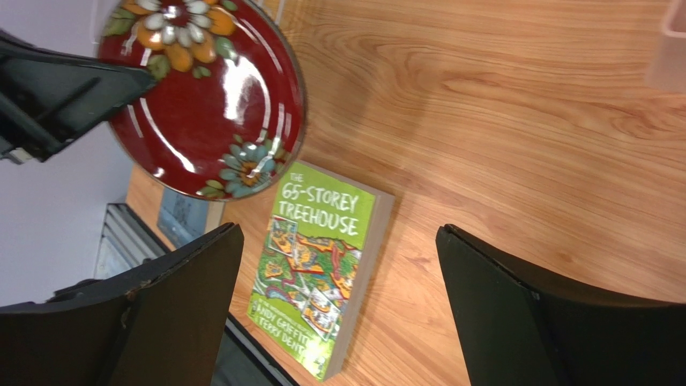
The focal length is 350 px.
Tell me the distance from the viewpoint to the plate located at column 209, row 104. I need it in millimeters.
255mm
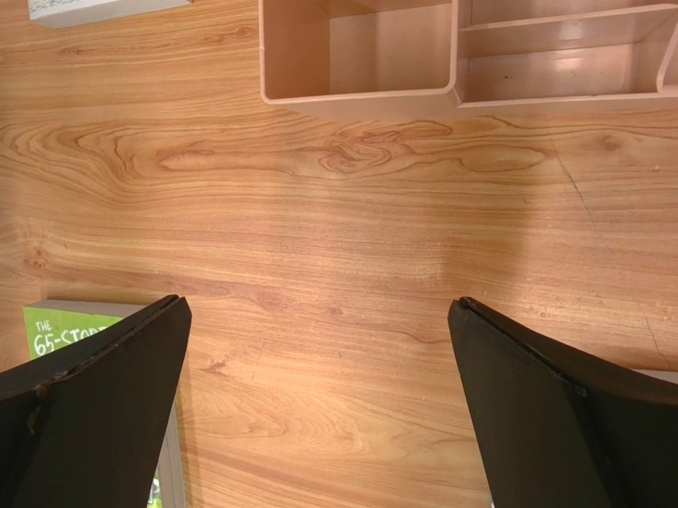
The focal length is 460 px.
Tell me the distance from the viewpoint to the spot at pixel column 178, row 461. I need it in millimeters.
364mm
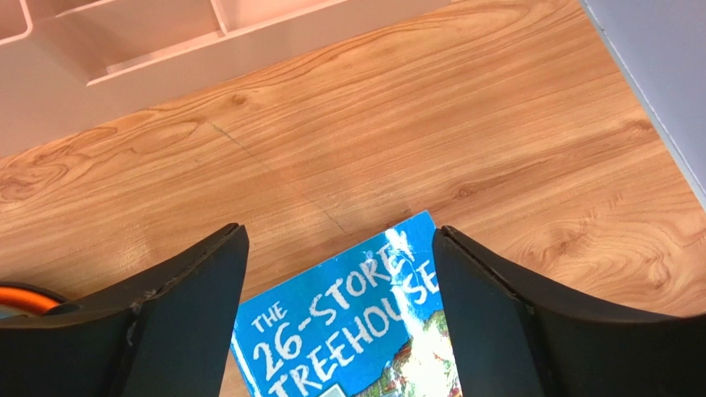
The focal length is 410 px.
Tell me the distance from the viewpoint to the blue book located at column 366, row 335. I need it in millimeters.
215mm
